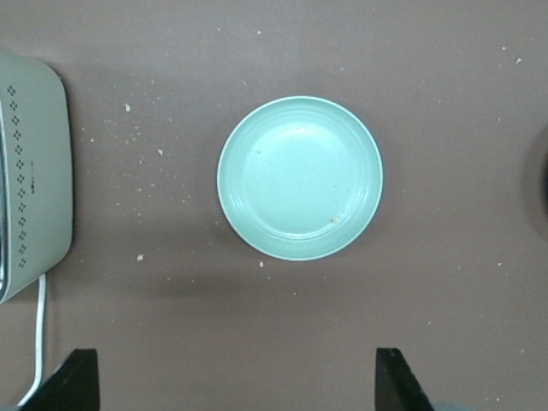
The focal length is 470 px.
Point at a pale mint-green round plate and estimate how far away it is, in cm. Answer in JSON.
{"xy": [301, 166], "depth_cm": 57.9}
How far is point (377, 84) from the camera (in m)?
0.577
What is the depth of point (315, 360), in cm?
61.6
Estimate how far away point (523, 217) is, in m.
0.606
